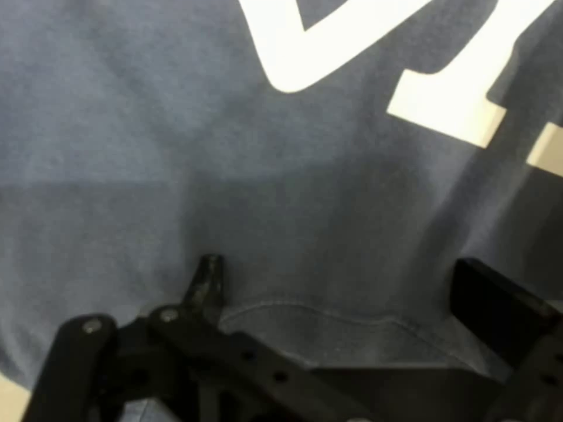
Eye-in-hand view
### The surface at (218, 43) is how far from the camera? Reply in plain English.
Roughly 13.3 centimeters.

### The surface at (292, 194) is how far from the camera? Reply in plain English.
Roughly 14.8 centimeters.

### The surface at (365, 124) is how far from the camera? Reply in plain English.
Roughly 14.2 centimeters.

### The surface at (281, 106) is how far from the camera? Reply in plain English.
Roughly 13.9 centimeters.

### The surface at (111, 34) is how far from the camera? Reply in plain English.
Roughly 13.0 centimeters.

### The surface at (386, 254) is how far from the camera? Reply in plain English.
Roughly 15.2 centimeters.

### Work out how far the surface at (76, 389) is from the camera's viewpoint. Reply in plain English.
Approximately 8.4 centimeters.

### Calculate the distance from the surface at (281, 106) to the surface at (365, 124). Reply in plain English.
Roughly 2.8 centimeters.

